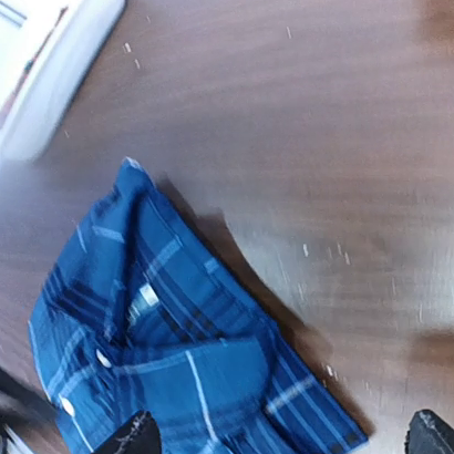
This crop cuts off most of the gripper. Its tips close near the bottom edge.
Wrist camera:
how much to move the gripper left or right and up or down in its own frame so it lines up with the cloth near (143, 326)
left: 8.9 cm; down: 5.8 cm

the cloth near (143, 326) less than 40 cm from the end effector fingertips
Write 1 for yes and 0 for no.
1

